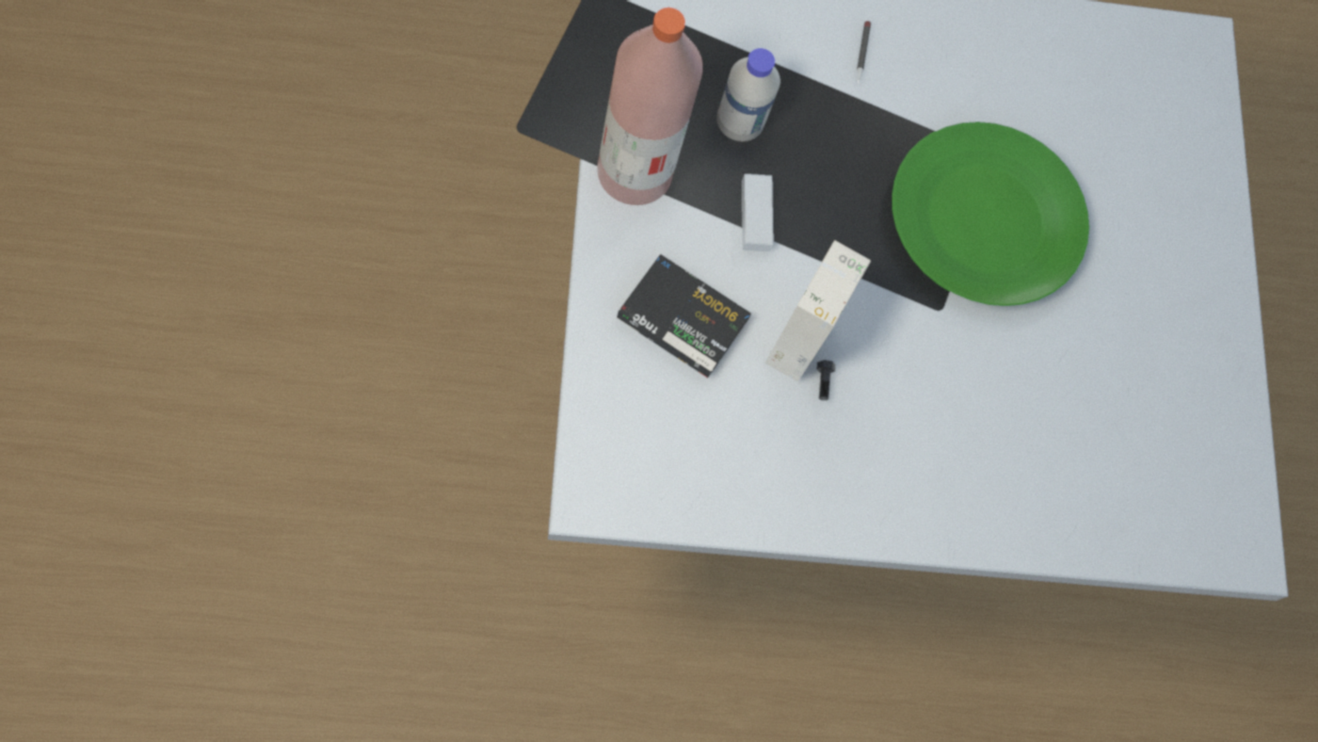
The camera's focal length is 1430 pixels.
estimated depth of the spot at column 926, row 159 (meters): 1.7
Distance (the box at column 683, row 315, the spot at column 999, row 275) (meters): 0.4
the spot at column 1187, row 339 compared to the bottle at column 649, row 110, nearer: bottle at column 649, row 110
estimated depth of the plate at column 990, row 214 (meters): 1.7
